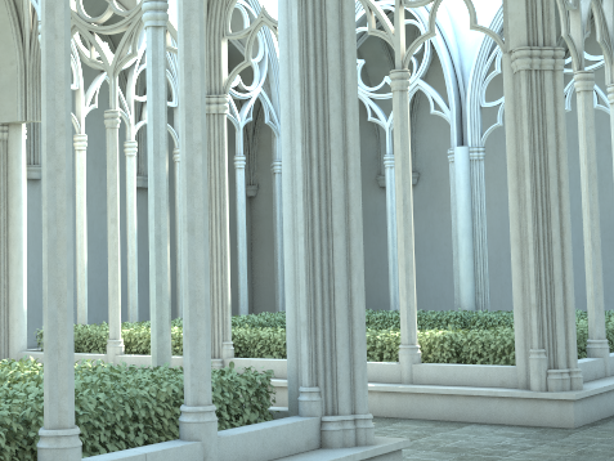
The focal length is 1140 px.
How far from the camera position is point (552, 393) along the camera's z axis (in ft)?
40.3

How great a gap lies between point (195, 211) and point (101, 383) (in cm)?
128

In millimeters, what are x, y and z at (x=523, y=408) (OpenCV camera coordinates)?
(2288, 1892, 12504)

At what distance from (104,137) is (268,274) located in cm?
656

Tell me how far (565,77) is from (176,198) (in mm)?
9865

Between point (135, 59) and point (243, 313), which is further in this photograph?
point (243, 313)

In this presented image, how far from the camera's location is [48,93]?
636cm

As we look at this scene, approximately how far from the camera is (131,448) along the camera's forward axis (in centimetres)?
703

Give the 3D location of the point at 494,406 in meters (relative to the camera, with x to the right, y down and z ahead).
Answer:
(2.02, 1.89, 12.67)

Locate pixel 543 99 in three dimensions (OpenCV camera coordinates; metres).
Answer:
(2.57, -1.43, 12.66)

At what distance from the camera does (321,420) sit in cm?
856

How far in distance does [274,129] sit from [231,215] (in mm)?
6071

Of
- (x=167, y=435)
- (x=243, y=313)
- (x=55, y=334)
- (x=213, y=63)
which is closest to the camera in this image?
(x=55, y=334)

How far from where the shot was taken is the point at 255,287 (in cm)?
3010

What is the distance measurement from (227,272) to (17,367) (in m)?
5.62

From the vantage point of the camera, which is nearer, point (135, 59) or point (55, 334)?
point (55, 334)

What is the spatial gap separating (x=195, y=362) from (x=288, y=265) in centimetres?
174

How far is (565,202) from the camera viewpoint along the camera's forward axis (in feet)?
41.5

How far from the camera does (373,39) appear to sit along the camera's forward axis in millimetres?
26894

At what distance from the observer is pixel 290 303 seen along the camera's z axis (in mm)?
8911

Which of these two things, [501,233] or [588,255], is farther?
[501,233]

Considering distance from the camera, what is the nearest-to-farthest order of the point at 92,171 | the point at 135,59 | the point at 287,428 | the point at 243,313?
the point at 287,428, the point at 135,59, the point at 243,313, the point at 92,171

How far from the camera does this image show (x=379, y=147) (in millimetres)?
28106
